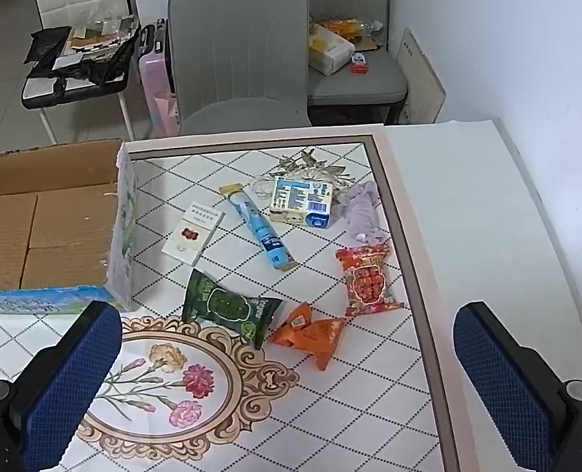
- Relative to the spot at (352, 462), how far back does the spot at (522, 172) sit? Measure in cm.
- 26.9 cm
